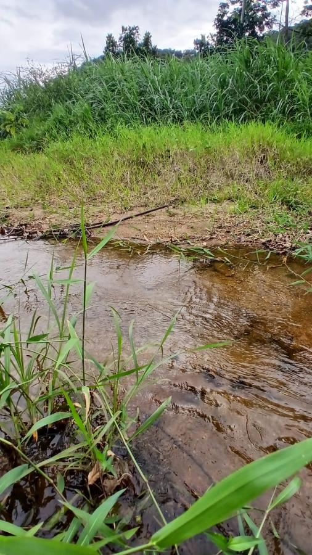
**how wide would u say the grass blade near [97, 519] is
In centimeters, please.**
1.6 cm

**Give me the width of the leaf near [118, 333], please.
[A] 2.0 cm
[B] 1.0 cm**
B

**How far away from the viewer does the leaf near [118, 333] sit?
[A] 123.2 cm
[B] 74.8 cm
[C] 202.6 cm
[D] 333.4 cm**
B

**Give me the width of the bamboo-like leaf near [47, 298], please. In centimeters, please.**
1.1 cm

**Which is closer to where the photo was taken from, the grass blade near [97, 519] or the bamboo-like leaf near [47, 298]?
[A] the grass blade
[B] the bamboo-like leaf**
A

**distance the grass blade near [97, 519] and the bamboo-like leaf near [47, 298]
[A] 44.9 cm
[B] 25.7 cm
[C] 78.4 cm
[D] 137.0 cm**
A

